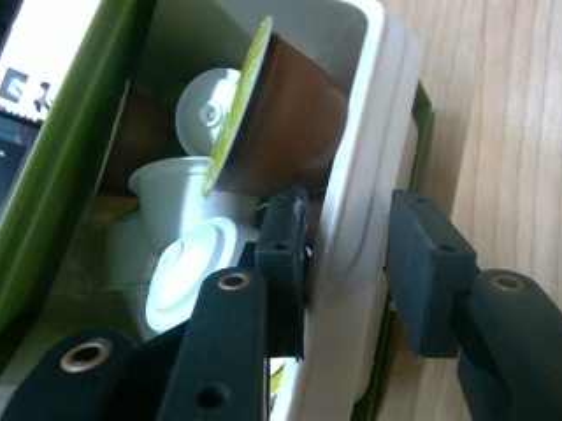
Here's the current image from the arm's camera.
(1) which of the white tray at pixel (x=353, y=176) and the point at (x=536, y=55) does the camera see from farther away
Tell me briefly.
Solution: It's the point at (x=536, y=55).
(2) How far would I have to move to get from the green box at pixel (x=44, y=209) to the white tray at pixel (x=353, y=176) in a straight line? Measure in m. Tell me briefly.
Solution: They're about 0.085 metres apart.
(3) What distance separates the point at (x=195, y=25) from the point at (x=67, y=155)? Measure in m. Tell me briefly.
Solution: Just about 0.072 metres.
(4) Using depth, how far is the point at (x=397, y=111) from the point at (x=241, y=28)? Measure in m. Tell me briefly.
Solution: Approximately 0.072 metres.
(5) Checking: how far is the point at (x=350, y=325) from my camera right now? Measure in m. Tell me briefly.
Solution: The point at (x=350, y=325) sits about 0.088 metres away.
(6) Can you tell how far the green box at pixel (x=44, y=209) is from the camera? Measure in m. Tell me briefly.
Solution: Around 0.110 metres.
(7) Determine whether the point at (x=397, y=111) is positioned farther from the camera than the point at (x=241, y=28). Return a boolean.
Solution: false
(8) Compute the depth of the point at (x=67, y=155) in camera coordinates. Measure in m. Tell me briefly.
Solution: That's 0.113 metres.
